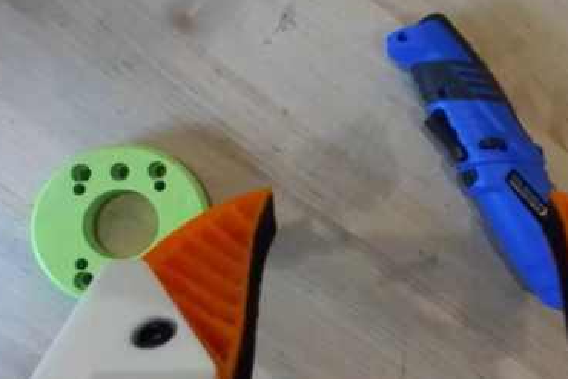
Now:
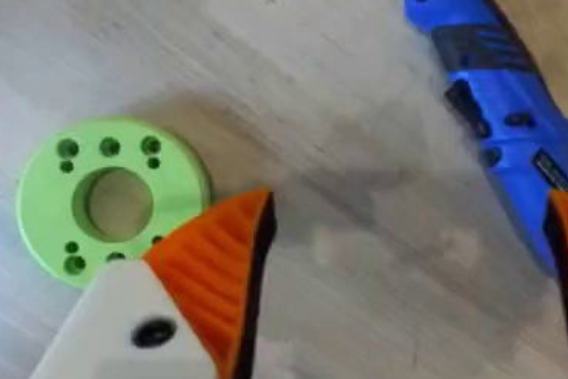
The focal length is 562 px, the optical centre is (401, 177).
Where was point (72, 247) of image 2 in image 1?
[82, 264]
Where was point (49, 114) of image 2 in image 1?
[64, 143]
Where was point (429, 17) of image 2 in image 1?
[409, 55]
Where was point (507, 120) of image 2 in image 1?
[481, 144]
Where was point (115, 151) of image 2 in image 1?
[124, 175]
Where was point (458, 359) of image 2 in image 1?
[443, 371]
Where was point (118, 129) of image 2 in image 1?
[128, 155]
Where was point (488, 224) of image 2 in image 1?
[468, 242]
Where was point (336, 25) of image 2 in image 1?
[326, 63]
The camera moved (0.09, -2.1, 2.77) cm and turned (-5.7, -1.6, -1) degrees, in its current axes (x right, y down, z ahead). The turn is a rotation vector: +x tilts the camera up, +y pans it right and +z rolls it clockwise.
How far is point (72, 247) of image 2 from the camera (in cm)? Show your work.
In image 1: (82, 264)
Lens distortion: small
Without the rotation = (82, 264) rotated by (5.7, 1.6, 1) degrees = (104, 201)
Parallax in y = 201 - 247 = -46 px
Pixels from centre = 201 - 177 = 24 px
Depth = (focal length × move down - pixels from centre × move ahead) / parallax = (562 × (-2.1) - 24 × 2.77) / (-46) = (-1180.2 - 66.48) / (-46) = -1246.68 / (-46) = 27.1 cm
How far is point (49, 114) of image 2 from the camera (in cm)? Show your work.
In image 1: (64, 143)
Lens distortion: small
Without the rotation = (64, 143) rotated by (5.7, 1.6, 1) degrees = (82, 82)
Parallax in x = 82 - 49 = 33 px
Pixels from centre = 82 - 401 = -319 px
Depth = (focal length × move right - pixels from centre × move ahead) / parallax = (562 × 0.09 - (-319) × 2.77) / 33 = (50.58 - (-883.63)) / 33 = 934.21 / 33 = 28.3 cm
